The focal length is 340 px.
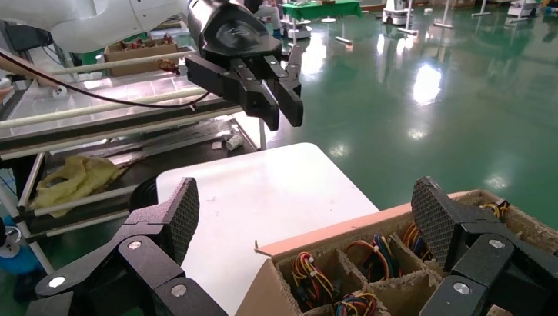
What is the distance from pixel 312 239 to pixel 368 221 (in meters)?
0.09

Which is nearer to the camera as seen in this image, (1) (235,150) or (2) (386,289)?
(2) (386,289)

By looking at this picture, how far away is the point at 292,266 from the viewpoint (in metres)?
0.43

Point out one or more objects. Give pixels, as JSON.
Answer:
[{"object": "white table", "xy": [262, 203]}]

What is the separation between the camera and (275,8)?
554.2 cm

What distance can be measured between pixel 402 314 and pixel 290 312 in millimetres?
176

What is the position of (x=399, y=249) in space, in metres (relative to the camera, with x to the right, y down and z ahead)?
(0.172, 0.132, 0.474)

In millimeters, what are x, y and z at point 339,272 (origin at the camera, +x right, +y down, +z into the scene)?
(82, 156, 449)

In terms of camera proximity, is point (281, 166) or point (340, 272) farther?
point (281, 166)

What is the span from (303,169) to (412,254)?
61.1cm

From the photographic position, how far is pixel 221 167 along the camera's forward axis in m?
1.07

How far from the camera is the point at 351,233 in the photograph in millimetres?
463

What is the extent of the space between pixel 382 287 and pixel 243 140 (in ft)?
4.86

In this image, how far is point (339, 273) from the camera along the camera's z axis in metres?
0.45

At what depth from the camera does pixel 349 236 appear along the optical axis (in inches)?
18.22

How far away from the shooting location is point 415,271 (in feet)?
1.47

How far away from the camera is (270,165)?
107.0 centimetres
